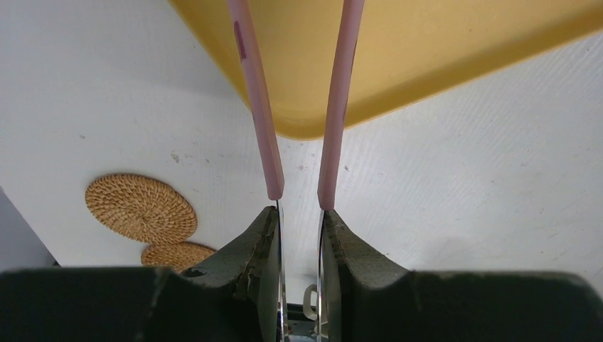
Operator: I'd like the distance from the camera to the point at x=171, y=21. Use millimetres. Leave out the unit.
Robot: 165
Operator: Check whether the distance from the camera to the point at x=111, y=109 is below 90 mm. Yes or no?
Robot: no
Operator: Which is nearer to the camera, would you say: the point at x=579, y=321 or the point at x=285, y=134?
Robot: point at x=579, y=321
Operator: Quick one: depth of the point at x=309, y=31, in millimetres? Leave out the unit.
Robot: 165
